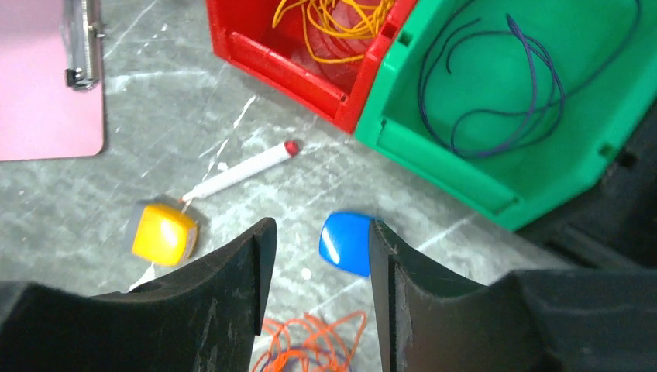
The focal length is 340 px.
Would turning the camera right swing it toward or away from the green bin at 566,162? Toward
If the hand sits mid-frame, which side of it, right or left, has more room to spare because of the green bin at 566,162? Left
